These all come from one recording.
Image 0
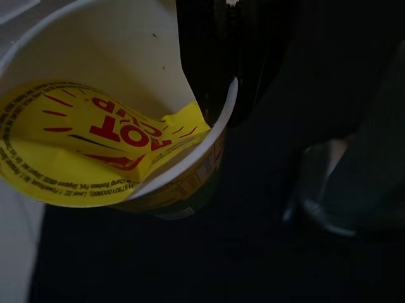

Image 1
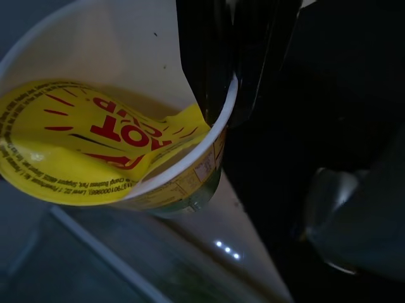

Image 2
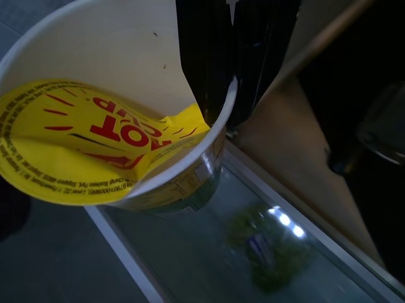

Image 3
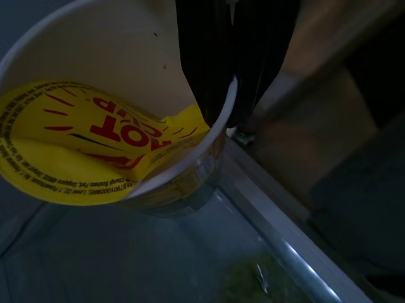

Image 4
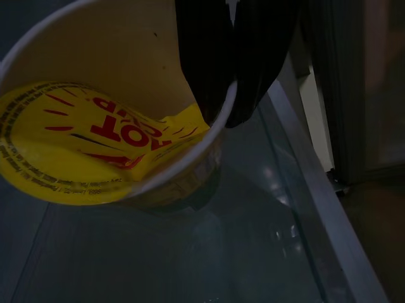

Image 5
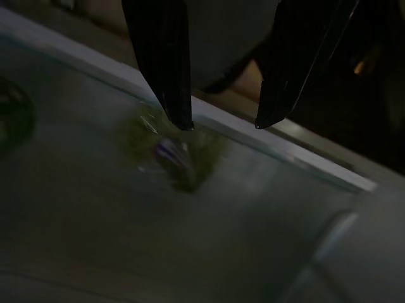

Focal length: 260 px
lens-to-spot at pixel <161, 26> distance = 7 cm
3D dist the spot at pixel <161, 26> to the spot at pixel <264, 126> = 6 cm
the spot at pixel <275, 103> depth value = 9 cm
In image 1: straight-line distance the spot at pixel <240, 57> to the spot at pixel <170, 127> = 7 cm
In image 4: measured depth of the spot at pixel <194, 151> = 7 cm
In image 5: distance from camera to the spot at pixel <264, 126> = 11 cm
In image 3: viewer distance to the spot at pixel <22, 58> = 9 cm
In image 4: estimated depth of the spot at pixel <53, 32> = 10 cm
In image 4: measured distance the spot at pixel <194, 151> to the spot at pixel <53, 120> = 6 cm
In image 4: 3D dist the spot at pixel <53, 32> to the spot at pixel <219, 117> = 8 cm
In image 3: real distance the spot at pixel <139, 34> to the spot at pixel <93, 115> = 4 cm
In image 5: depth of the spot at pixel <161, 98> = 9 cm
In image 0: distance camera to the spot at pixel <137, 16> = 11 cm
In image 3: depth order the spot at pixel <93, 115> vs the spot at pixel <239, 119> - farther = the spot at pixel <93, 115>
